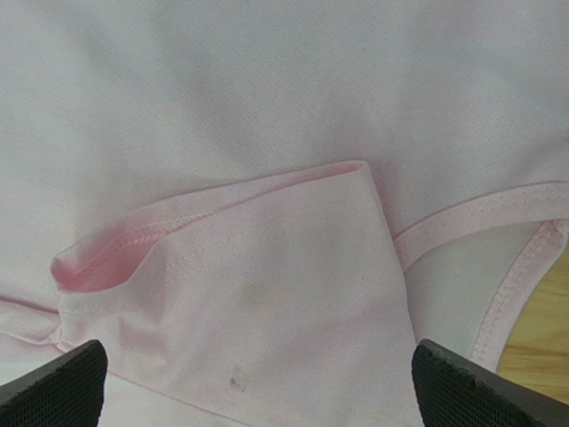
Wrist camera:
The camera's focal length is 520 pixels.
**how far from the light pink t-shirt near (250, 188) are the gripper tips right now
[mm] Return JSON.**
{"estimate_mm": 93}

